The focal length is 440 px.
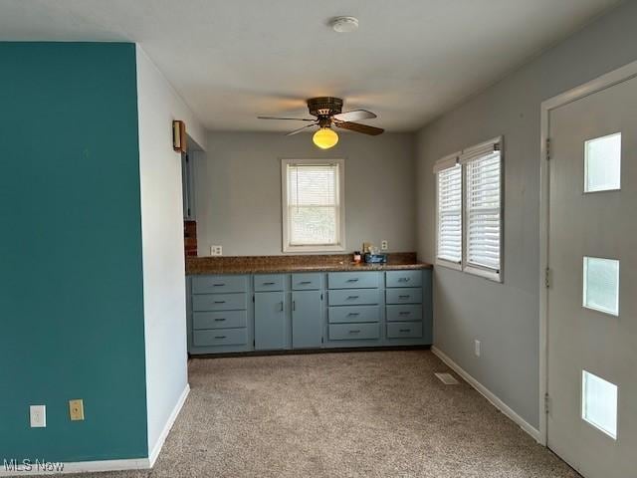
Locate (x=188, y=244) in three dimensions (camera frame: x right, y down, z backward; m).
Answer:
(-1.46, 0.06, -4.97)

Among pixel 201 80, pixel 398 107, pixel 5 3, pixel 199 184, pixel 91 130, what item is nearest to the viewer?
pixel 5 3

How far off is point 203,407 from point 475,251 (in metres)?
2.50

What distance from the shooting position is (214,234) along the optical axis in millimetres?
5023

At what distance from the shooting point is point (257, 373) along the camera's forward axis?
13.5 ft

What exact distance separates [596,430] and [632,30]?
1935mm

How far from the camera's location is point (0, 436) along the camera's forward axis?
246 cm

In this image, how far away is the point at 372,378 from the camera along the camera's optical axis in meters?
3.92

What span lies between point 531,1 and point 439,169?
243cm

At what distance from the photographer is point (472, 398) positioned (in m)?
3.43

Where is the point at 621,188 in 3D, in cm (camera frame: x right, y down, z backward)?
(141, -23, -205)

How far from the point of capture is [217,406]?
11.1 ft

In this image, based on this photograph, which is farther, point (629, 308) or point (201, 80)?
point (201, 80)

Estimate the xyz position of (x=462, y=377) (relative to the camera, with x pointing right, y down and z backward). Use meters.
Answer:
(1.27, 1.23, -3.90)

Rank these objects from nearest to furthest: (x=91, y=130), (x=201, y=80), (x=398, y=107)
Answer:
(x=91, y=130)
(x=201, y=80)
(x=398, y=107)

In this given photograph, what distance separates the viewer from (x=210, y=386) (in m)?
3.80

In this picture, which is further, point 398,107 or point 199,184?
point 199,184

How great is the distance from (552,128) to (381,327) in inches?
110

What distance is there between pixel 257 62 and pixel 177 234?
4.71ft

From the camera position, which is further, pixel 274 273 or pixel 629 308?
pixel 274 273

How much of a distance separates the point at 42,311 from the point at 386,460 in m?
2.13

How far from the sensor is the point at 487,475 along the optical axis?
2393 millimetres

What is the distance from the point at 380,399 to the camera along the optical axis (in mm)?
3445
